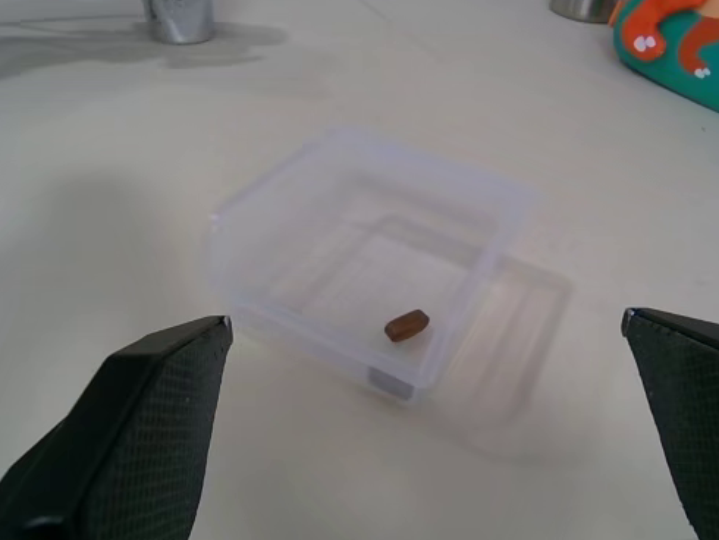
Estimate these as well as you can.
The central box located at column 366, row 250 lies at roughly 28.1 cm from the camera.
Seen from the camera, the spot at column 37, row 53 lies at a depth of 41.6 cm.
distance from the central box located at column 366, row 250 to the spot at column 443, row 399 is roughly 9.3 cm
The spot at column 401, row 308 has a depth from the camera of 25.2 cm.
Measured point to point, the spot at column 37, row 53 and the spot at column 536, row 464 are 42.4 cm apart.
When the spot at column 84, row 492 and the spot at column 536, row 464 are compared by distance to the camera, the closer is the spot at column 84, row 492.
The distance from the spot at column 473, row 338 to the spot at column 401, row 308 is 3.3 cm.
